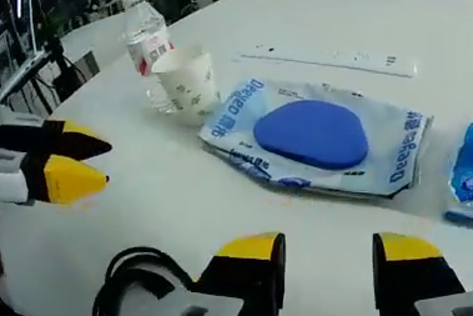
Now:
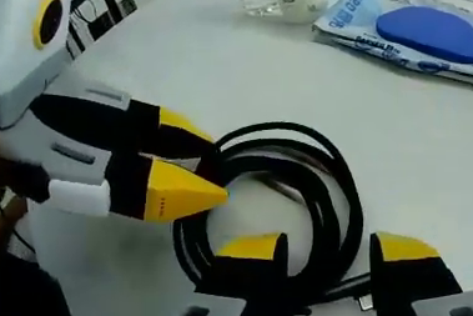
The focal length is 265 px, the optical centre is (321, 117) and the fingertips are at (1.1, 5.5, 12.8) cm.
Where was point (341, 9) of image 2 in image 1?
[224, 114]
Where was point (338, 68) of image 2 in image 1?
[214, 183]
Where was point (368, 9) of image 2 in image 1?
[252, 110]
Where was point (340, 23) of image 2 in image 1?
[221, 130]
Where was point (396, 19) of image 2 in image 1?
[273, 123]
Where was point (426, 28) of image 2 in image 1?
[303, 131]
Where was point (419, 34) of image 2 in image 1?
[292, 141]
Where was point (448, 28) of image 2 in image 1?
[328, 126]
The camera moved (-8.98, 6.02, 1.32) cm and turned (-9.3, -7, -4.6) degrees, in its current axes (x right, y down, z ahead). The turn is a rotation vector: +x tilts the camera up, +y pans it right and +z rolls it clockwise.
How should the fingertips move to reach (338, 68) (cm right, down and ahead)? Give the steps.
In image 1: (214, 183)
Lens distortion: too large to triangulate
Depth by eye ~ 23.2 cm
Right of the camera = (x - centre x) * depth / focal length = (338 - 321) * 23.2 / 265 = 1.5 cm
Down from the camera = (y - centre y) * depth / focal length = (68 - 117) * 23.2 / 265 = -4.3 cm
Offset = (right, down, depth) - fingertips = (1.5, -4.3, 23.2) - (1.1, 5.5, 12.8) = (0.4, -9.8, 10.4) cm
Between the fingers? no
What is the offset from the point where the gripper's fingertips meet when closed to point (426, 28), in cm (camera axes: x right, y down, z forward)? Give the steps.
In image 1: (303, 131)
Lens distortion: too large to triangulate
Depth by eye ~ 23.5 cm
Right of the camera ~ 10.2 cm
Down from the camera ~ -8.8 cm
Offset = (right, down, depth) - fingertips = (10.2, -8.8, 23.5) - (1.1, 5.5, 12.8) = (9.1, -14.3, 10.7) cm
Between the fingers? no
